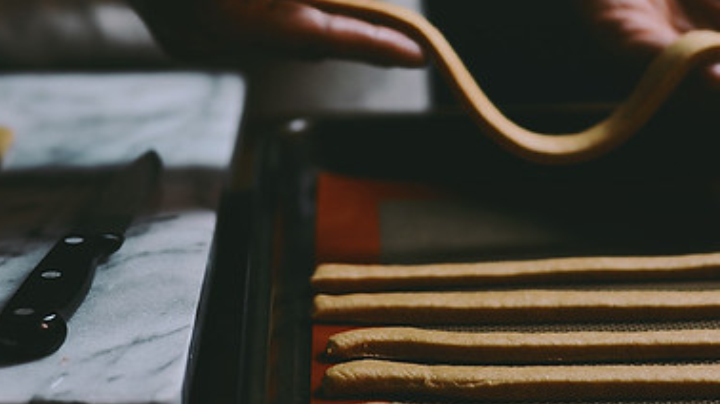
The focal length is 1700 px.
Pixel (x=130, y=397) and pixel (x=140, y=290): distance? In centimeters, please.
About 9.1 centimeters apart.
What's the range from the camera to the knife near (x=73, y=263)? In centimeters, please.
Roughly 91.9 centimeters.
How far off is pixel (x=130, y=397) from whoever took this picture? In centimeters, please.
The camera is 84.1 centimeters from pixel (x=130, y=397).
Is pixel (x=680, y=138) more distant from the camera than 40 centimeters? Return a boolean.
True
